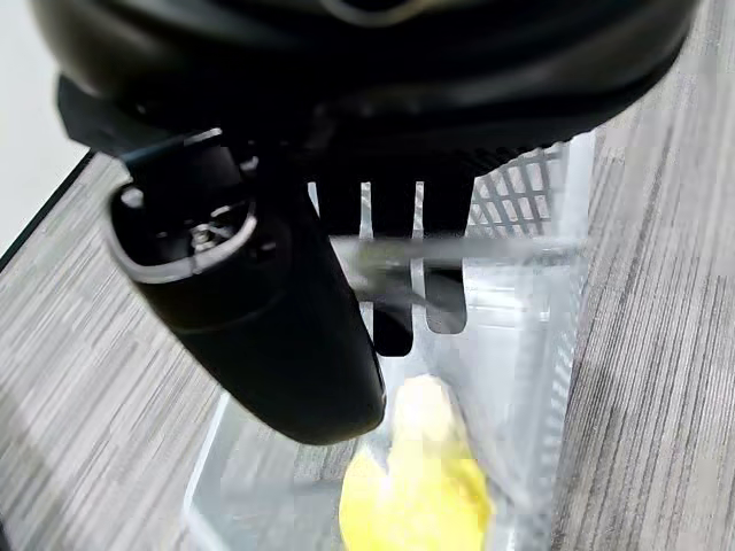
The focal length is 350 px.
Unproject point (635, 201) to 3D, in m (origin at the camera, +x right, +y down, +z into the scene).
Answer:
(0.509, -0.162, 0.656)

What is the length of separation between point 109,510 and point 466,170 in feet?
3.519

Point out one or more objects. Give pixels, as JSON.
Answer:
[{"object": "thin handle", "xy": [459, 248]}]

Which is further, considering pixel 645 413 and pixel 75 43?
pixel 645 413

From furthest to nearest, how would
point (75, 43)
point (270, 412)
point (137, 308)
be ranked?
point (137, 308), point (270, 412), point (75, 43)

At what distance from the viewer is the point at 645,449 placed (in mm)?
487

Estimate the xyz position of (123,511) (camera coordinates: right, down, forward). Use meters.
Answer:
(-0.543, 0.500, 0.764)

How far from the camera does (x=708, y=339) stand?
51.3 centimetres

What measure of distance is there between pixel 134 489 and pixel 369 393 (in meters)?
0.972

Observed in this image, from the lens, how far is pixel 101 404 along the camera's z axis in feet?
3.160

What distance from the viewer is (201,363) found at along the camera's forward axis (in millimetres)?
67

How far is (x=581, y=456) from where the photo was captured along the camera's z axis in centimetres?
51.7

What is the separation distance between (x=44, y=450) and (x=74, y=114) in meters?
1.371

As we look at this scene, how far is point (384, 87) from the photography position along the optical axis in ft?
0.159

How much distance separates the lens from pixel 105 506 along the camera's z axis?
0.790 m

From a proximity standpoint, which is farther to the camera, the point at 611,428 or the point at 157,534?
the point at 157,534

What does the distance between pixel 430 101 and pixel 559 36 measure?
0.017 m

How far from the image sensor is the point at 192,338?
6.1cm
